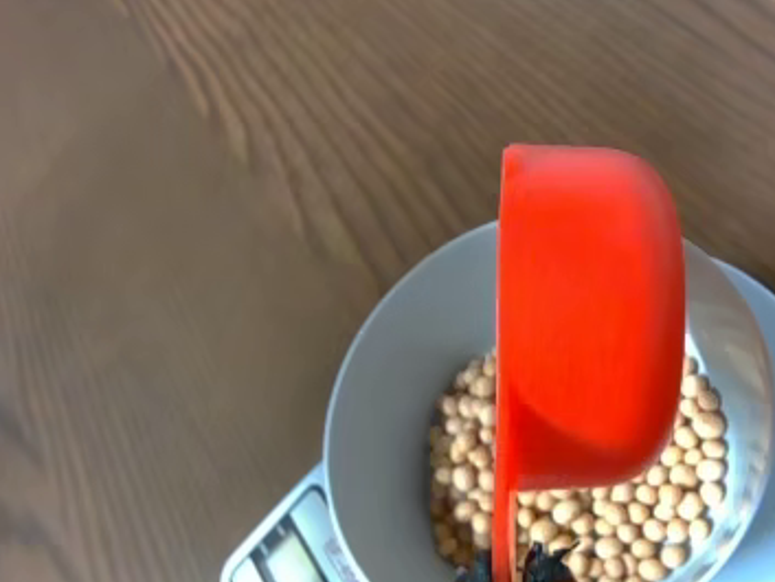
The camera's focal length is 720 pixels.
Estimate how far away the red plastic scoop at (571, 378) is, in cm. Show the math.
Physical size: about 2.6 cm
Endpoints: (500, 377), (680, 381)
Size in the image = sqrt((680 - 500)^2 + (381 - 377)^2) = 180 px
Depth = focal length * physical size / size in the image = 720 * 2.6 / 180 = 10.4 cm
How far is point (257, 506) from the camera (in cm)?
30.6
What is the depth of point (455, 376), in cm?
23.4
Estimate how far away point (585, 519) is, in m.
0.202
